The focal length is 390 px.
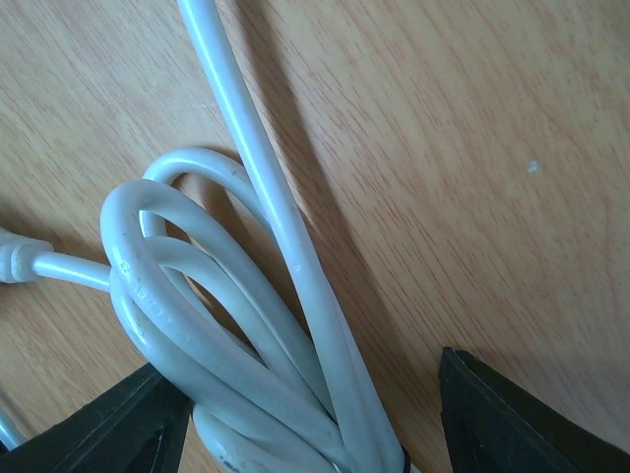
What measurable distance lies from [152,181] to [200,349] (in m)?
0.040

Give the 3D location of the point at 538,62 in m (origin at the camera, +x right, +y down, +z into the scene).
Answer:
(0.043, -0.032, 0.072)

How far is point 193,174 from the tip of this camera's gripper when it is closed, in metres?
0.058

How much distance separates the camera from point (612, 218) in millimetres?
76

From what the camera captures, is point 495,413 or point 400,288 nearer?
point 495,413

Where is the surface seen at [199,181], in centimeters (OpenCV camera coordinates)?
(-2.9, -1.3, 9.9)

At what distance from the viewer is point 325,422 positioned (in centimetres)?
8.4

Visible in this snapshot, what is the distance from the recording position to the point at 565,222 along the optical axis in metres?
0.079

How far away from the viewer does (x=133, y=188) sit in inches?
3.25

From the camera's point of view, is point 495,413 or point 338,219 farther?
point 338,219

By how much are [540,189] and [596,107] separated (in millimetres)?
17

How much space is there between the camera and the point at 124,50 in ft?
0.312

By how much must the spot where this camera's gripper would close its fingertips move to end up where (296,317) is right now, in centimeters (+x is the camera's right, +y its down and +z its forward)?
(-0.5, -1.2, 0.6)

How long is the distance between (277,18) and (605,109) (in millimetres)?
68

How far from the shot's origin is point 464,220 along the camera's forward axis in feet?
0.277

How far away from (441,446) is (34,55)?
151 millimetres

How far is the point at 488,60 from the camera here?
7.5 centimetres

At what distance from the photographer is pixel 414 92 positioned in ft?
0.262

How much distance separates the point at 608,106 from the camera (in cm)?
7.2

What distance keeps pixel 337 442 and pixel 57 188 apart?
104 millimetres

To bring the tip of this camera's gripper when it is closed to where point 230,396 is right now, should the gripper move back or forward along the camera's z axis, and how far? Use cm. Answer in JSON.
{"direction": "back", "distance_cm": 1.8}

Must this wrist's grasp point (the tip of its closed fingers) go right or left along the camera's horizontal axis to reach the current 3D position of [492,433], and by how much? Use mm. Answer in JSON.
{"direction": "right", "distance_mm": 31}

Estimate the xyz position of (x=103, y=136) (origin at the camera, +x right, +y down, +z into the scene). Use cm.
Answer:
(-5.6, -2.6, 10.4)

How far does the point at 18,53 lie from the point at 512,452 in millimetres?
146

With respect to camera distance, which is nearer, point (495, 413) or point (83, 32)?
point (495, 413)
